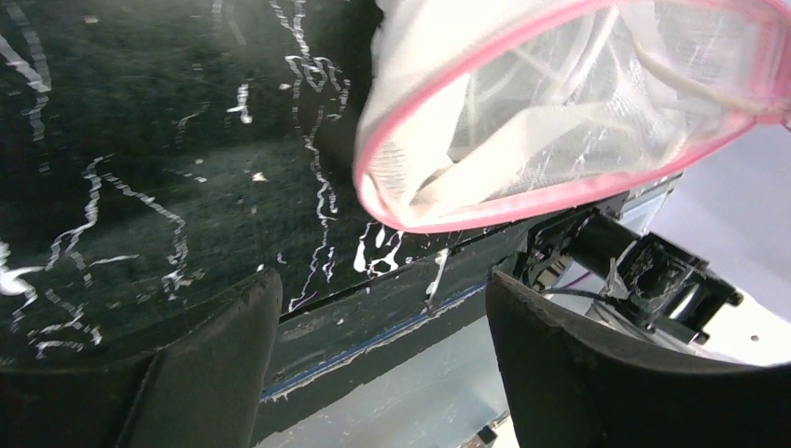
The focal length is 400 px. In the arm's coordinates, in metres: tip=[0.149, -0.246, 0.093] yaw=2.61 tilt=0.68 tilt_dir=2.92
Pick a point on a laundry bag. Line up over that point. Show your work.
Laundry bag: at (484, 133)
Going straight down, the gripper lands at: (285, 183)
Error right in the picture ≈ 0.093 m
Error up in the picture ≈ 0.016 m
Picture right, in the arm's axes = (cos(yaw), sin(yaw)) = (cos(2.61), sin(2.61)) = (-0.862, 0.507)
Picture up, in the arm's axes = (-sin(yaw), cos(yaw)) = (-0.507, -0.862)
Move = error right · picture right + error up · picture up = 0.093 · (-0.862, 0.507) + 0.016 · (-0.507, -0.862) = (-0.088, 0.033) m
Goal = tip + move = (0.149, -0.246) + (-0.088, 0.033) = (0.061, -0.213) m
Distance to move = √((-0.088)² + 0.033²) = 0.094 m
Lined up already (within 0.02 m)? 0.094 ≥ 0.02, so no
